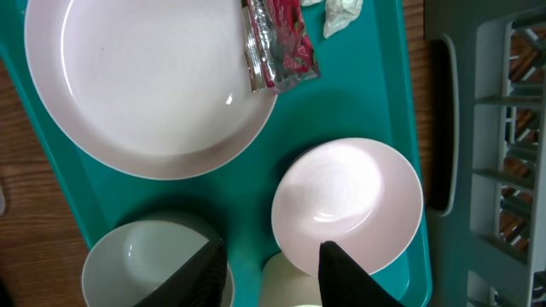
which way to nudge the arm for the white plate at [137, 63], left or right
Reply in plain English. With the gripper as reference, the white plate at [137, 63] sits to the left.
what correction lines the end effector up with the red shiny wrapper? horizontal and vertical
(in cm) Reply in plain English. Aligning the claw with the red shiny wrapper in the end effector's frame takes 0.4 centimeters to the right and 5.2 centimeters up.
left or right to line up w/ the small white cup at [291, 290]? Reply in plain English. To center on the small white cup at [291, 290], the arm must translate right.
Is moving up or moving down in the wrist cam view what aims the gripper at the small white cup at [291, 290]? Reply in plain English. To be aimed dead at the small white cup at [291, 290], I should move in my camera view down.
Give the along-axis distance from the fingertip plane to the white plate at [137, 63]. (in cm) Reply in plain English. To be level with the white plate at [137, 63], the gripper must still advance 15.8 centimeters.
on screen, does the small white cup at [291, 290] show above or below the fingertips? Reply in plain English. In the image, the small white cup at [291, 290] is below the fingertips.
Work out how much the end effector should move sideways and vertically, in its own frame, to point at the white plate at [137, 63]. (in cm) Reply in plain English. The alignment correction needed for the white plate at [137, 63] in gripper coordinates is 10.8 centimeters to the left and 4.1 centimeters up.
